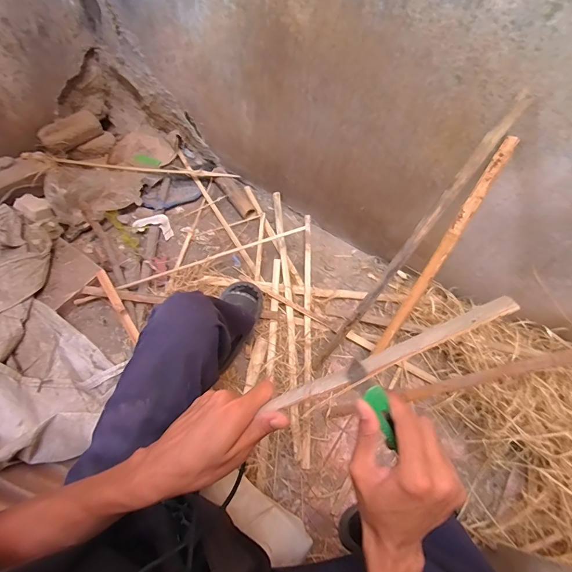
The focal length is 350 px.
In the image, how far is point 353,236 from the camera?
120.8cm

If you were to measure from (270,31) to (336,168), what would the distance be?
0.38 meters

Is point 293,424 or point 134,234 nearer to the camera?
point 293,424

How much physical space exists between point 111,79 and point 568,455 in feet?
5.99

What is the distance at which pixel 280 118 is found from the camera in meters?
1.02

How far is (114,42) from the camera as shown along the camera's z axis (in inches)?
44.54

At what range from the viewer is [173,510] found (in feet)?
1.56

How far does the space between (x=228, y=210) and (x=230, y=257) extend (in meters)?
0.21

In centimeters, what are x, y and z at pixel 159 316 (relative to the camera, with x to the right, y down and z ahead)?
(-18.3, 4.4, 50.3)

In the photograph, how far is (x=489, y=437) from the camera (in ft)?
2.77

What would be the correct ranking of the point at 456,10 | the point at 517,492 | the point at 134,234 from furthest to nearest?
the point at 134,234
the point at 517,492
the point at 456,10

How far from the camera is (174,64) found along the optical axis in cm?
111.8

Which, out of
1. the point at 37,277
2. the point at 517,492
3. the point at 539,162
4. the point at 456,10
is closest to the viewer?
the point at 456,10

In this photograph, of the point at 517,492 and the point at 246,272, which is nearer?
the point at 517,492

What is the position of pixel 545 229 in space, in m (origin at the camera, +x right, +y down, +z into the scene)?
(0.593, -0.129, 0.791)

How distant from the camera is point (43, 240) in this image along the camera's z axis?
1092 mm

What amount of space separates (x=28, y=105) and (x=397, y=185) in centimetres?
124.0

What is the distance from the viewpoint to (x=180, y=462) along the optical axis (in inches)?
12.60

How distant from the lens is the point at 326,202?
1.16 meters

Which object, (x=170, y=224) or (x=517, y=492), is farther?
(x=170, y=224)

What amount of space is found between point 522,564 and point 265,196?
120.2cm

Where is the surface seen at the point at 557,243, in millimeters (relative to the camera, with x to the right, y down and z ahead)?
(625, -97, 799)

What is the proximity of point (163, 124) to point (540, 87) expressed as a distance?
1205mm
